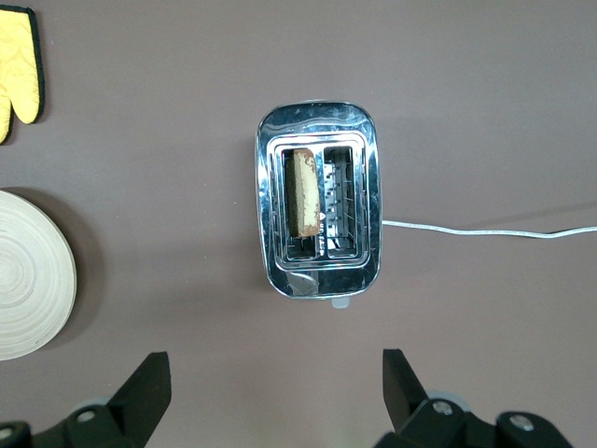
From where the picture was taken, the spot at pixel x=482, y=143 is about 62.0 cm away.
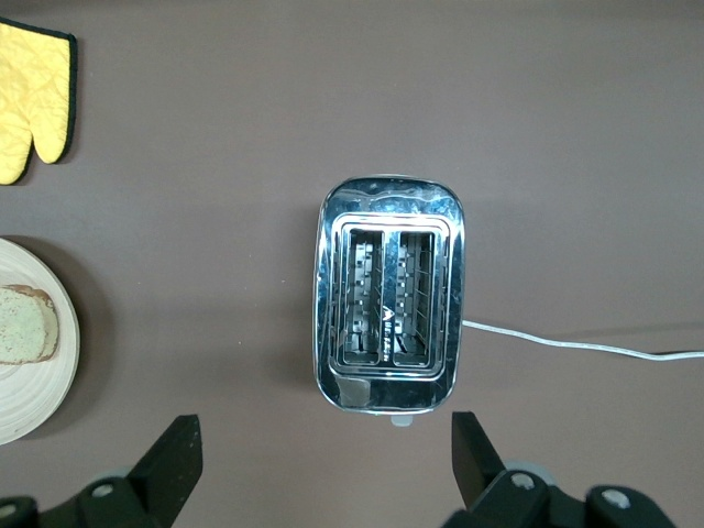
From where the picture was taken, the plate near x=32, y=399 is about 59.8 cm away.
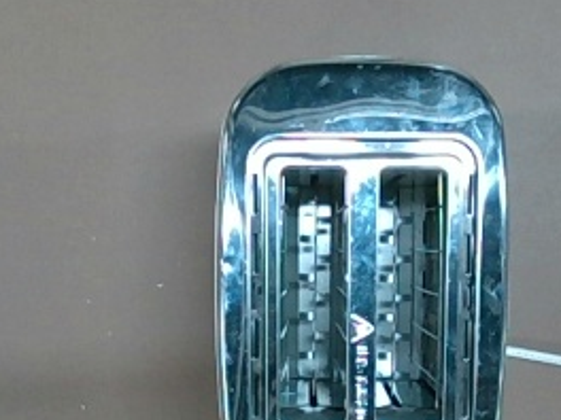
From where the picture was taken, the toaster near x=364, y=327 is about 43.4 cm away.
